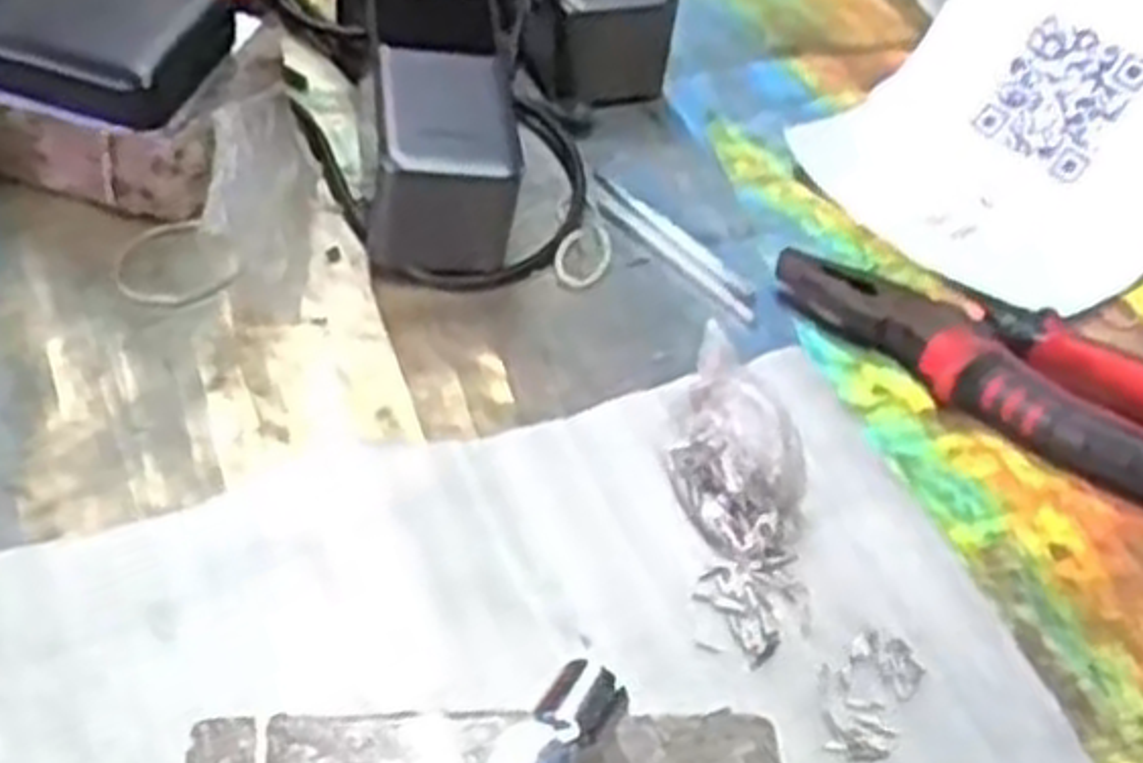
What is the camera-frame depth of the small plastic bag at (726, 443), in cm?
50.3
